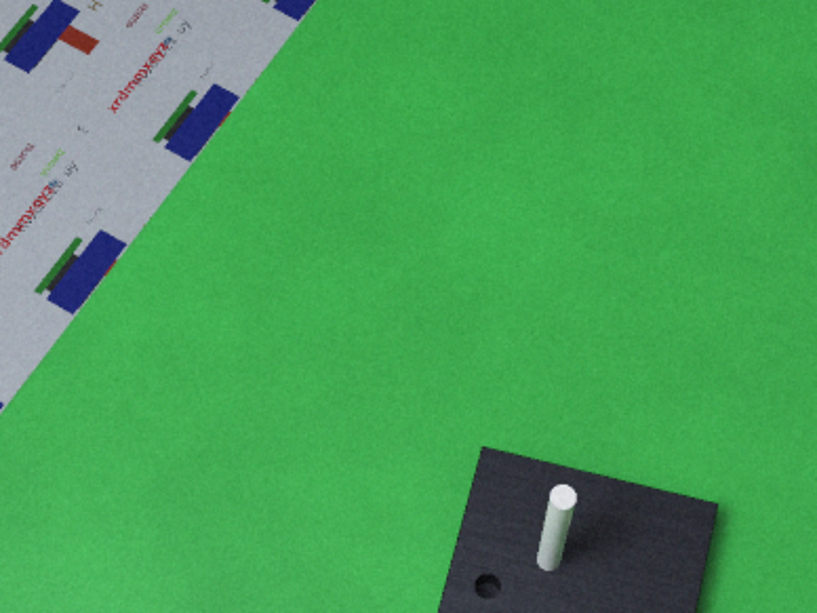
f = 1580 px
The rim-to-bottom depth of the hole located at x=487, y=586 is 1 cm.
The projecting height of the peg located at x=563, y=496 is 6 cm.
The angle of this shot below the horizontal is 64 deg.
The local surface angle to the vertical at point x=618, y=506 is 90 deg.
